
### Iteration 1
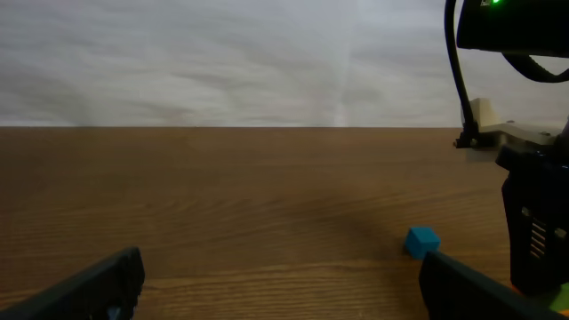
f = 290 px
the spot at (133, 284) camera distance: 3.7 in
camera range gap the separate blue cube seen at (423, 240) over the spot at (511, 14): 7.0 in

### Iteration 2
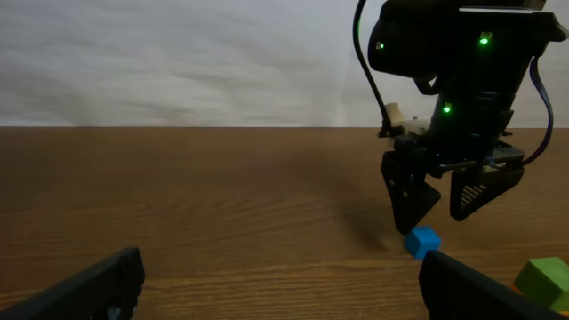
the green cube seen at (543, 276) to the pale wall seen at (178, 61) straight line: 23.6 in
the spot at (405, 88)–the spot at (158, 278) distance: 24.6 in

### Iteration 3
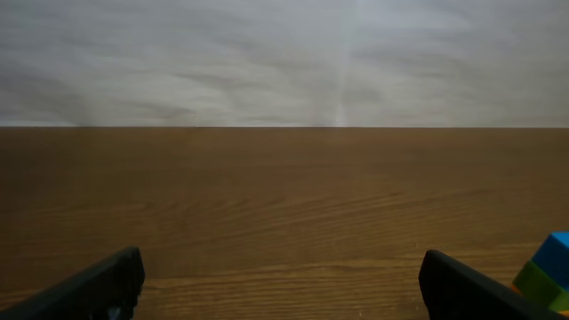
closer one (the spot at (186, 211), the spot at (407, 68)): the spot at (186, 211)
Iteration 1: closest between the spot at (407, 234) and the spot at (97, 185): the spot at (407, 234)
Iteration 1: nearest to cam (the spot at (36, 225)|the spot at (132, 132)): the spot at (36, 225)
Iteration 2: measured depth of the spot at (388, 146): 23.5 in
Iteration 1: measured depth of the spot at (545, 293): 8.0 in
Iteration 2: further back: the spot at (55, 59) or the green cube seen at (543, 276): the spot at (55, 59)
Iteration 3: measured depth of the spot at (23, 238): 12.7 in
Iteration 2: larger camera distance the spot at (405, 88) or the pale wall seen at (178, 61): the spot at (405, 88)
